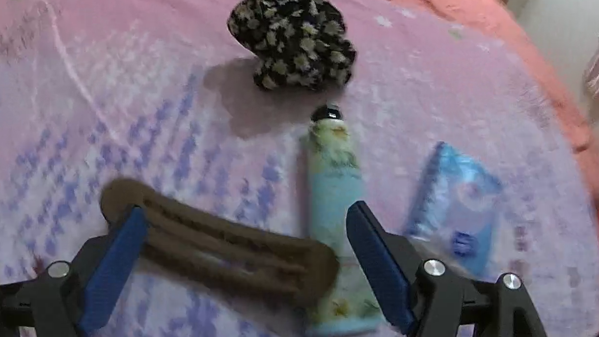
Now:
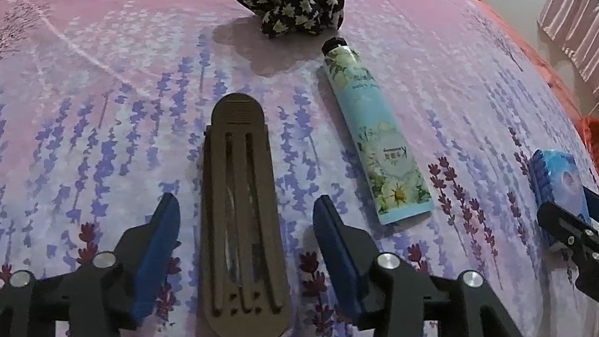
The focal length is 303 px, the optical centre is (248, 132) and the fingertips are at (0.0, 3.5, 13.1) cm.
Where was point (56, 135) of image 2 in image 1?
[32, 163]
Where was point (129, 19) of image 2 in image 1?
[129, 44]
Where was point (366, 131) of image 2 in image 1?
[323, 232]
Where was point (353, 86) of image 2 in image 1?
[326, 174]
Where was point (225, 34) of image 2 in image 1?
[217, 77]
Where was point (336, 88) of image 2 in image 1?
[311, 169]
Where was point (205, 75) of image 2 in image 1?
[180, 127]
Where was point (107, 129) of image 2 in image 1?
[74, 170]
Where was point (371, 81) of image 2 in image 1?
[351, 169]
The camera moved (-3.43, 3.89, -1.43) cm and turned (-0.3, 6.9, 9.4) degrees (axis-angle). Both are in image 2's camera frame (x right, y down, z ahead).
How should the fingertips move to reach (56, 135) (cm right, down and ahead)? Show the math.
Same point in image 1: (32, 163)
Lens distortion: too large to triangulate
Estimated depth ≈ 14.6 cm
Right of the camera ≈ -10.8 cm
Down from the camera ≈ 0.2 cm
Offset = (right, down, depth) − fingertips = (-10.8, 0.2, 14.6) − (0.0, 3.5, 13.1) = (-10.8, -3.3, 1.5) cm
Between the fingers? no
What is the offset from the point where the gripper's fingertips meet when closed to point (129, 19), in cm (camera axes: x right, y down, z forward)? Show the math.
Same point in image 1: (129, 44)
Lens distortion: significant, but it mostly cancels in the depth
Without the rotation = (129, 44) rotated by (0.3, -6.9, -9.4) degrees = (70, 62)
Disparity in x = 70 − 129 = -59 px
Pixels from centre = 70 − 248 = -178 px
Depth = (focal length × move right − pixels from centre × move ahead) ÷ disparity = (303 × (-3.43) − (-178) × (-1.43)) ÷ (-59) = (-1039.29 − 254.54) ÷ (-59) = -1293.83 ÷ (-59) = 21.9 cm
Right of the camera ≈ -9.6 cm
Down from the camera ≈ -9.1 cm
Offset = (right, down, depth) − fingertips = (-9.6, -9.1, 21.9) − (0.0, 3.5, 13.1) = (-9.6, -12.6, 8.8) cm
Between the fingers? no
